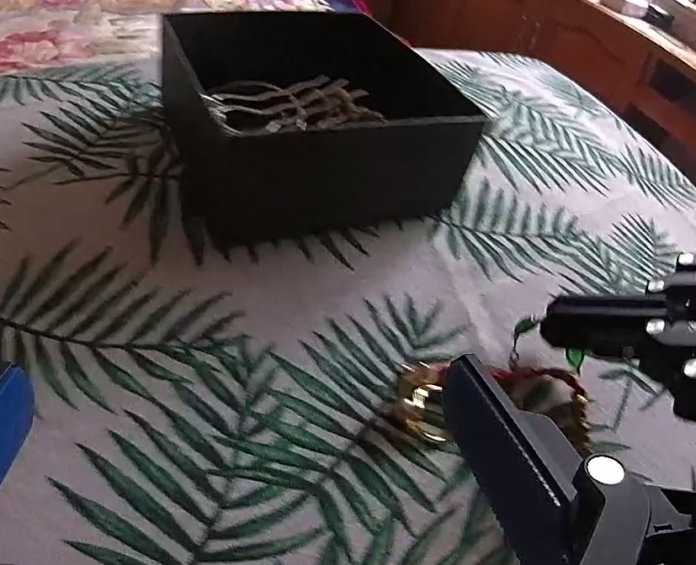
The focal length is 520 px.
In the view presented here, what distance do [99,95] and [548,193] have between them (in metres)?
0.282

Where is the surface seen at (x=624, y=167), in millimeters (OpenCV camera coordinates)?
(224, -81, 362)

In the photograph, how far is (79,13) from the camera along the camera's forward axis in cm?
101.0

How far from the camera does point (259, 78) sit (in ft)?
0.911

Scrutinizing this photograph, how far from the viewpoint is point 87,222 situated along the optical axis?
0.201 meters

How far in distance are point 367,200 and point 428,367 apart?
7.8 centimetres

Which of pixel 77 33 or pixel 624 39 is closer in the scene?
pixel 77 33

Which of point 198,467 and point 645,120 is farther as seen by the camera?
point 645,120

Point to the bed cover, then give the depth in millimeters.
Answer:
(156, 320), 179 millimeters

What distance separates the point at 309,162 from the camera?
0.193 m

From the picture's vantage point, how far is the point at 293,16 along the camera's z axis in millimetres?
268

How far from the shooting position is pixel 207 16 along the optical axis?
245mm

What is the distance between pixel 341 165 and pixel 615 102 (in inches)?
52.84

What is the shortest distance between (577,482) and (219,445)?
112 millimetres

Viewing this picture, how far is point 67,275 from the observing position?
7.10 inches

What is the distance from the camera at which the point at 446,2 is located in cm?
161.2

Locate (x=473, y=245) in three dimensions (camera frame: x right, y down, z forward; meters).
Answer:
(0.062, -0.017, 0.250)

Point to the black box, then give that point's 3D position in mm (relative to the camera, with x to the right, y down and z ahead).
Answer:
(316, 135), at (-11, -53, 184)

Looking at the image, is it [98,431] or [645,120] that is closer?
[98,431]
